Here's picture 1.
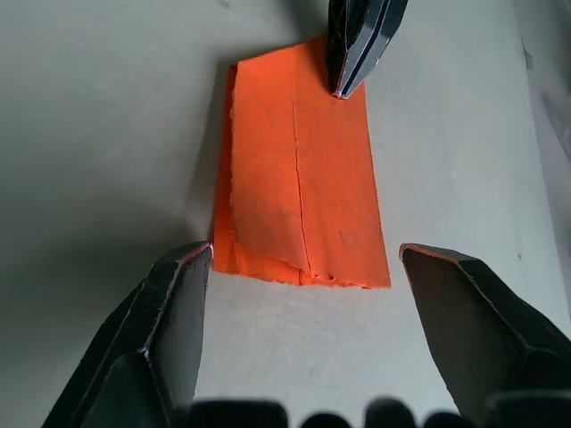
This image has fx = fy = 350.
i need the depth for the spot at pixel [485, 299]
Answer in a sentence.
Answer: It's about 0.066 m away.
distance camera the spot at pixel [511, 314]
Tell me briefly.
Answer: 0.063 m or so.
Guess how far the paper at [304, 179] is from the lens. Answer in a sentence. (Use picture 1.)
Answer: It's 0.128 m away.
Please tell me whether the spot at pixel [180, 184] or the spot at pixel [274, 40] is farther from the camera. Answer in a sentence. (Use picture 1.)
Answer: The spot at pixel [274, 40] is more distant.
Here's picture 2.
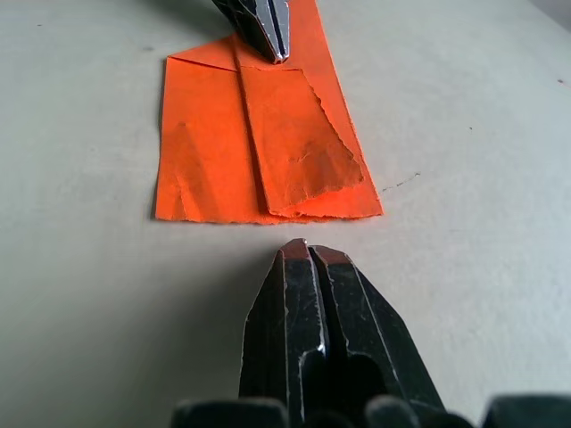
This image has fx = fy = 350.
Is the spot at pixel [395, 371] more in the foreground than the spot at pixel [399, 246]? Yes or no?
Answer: yes
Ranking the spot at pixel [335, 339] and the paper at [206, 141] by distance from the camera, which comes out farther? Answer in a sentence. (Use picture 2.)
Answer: The more distant is the paper at [206, 141].
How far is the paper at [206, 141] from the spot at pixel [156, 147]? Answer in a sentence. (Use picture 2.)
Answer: It's about 0.017 m.
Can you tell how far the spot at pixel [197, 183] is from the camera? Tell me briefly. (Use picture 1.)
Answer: Depth: 0.109 m.
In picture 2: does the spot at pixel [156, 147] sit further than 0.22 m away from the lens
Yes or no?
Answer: no
